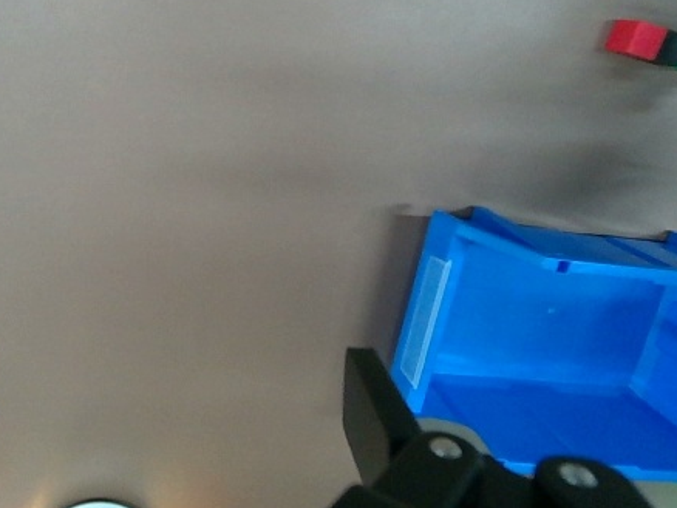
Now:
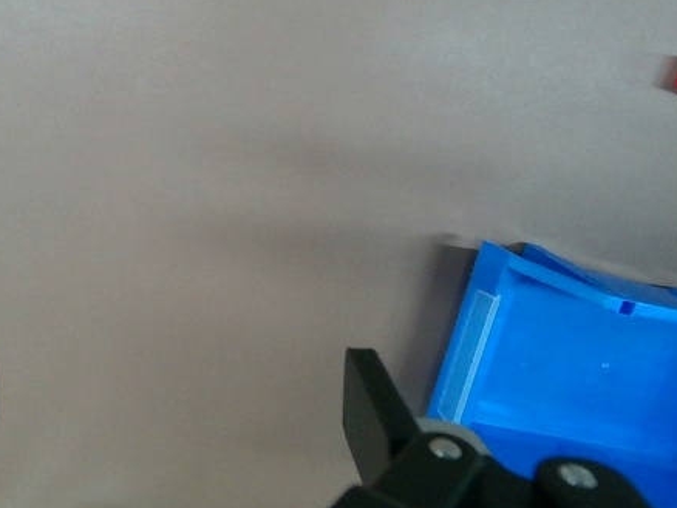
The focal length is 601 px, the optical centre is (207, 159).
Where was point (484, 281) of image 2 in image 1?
[436, 248]
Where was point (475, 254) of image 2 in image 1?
[427, 220]
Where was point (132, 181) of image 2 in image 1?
[96, 179]
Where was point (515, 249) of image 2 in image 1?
[464, 214]
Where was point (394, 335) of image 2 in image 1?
[358, 301]
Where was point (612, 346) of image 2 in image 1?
[556, 293]
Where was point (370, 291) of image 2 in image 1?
[331, 263]
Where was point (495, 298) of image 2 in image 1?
[446, 264]
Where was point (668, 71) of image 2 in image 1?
[599, 35]
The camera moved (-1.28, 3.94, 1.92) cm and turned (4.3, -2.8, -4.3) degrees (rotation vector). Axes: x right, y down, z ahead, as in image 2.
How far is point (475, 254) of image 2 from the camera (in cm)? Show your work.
In image 1: (427, 220)
Lens distortion: small
Without the rotation = (427, 220) rotated by (-4.3, 2.8, 4.3) degrees = (457, 286)
Parallax in y = 286 - 254 = 32 px
Pixels from centre = 286 - 159 = 127 px
Depth = (focal length * move down - pixels from centre * move ahead) / parallax = (601 * 3.94 - 127 * 1.92) / 32 = (2367.94 - 243.84) / 32 = 2124.1 / 32 = 66.4 cm
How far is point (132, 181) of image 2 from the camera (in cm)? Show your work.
In image 1: (96, 179)
Lens distortion: small
Without the rotation = (96, 179) rotated by (-4.3, 2.8, 4.3) degrees = (123, 217)
Parallax in y = 217 - 181 = 36 px
Pixels from centre = 217 - 159 = 58 px
Depth = (focal length * move down - pixels from centre * move ahead) / parallax = (601 * 3.94 - 58 * 1.92) / 36 = (2367.94 - 111.36) / 36 = 2256.58 / 36 = 62.7 cm
